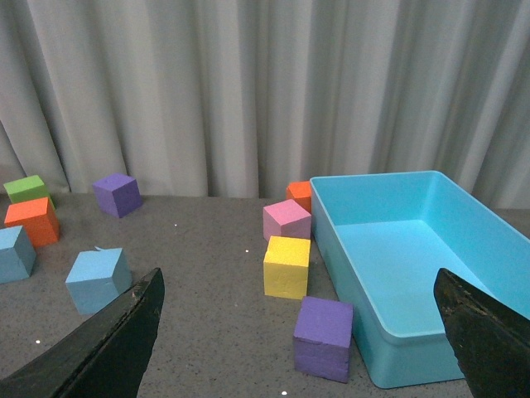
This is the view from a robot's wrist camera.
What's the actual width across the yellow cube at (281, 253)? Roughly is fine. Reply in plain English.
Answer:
I'd say 6 cm.
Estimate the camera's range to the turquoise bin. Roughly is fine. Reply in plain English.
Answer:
Somewhere near 35 cm.
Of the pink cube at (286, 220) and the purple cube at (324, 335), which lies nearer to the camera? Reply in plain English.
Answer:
Pretty sure it's the purple cube.
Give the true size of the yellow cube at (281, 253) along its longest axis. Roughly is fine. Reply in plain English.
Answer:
Maybe 8 cm.
